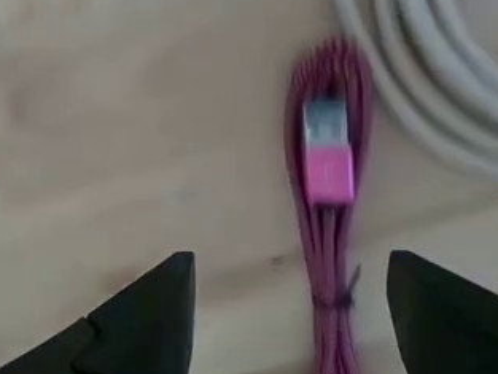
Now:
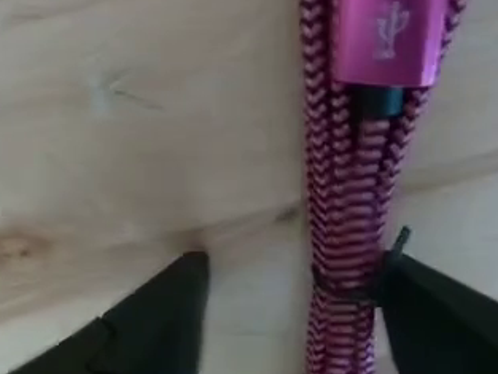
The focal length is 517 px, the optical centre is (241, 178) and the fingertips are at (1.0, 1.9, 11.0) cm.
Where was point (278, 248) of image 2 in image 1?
[281, 278]
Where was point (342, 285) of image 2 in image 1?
[325, 301]
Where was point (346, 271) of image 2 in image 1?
[325, 293]
